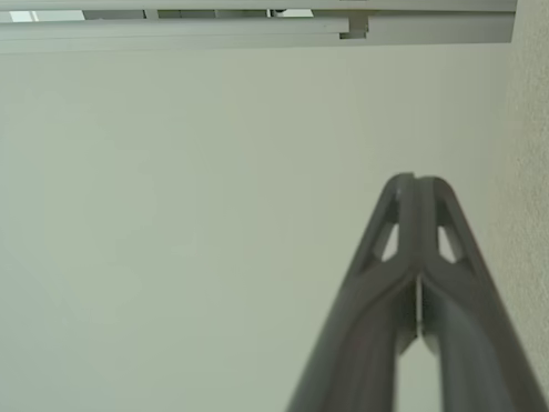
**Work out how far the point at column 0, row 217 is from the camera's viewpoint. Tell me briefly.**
The point at column 0, row 217 sits about 0.707 metres away.

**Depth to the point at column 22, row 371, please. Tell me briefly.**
Approximately 0.897 metres.

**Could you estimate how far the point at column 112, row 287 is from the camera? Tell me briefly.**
It's 0.766 metres away.

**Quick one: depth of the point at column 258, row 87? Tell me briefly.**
About 0.563 metres.

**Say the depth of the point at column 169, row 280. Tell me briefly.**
The point at column 169, row 280 sits about 0.749 metres away.

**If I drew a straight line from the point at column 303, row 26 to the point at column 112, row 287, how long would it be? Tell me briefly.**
0.433 metres

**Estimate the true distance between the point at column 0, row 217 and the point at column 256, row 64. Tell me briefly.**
Close to 0.362 metres.

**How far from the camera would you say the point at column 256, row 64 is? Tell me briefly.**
Around 0.548 metres.

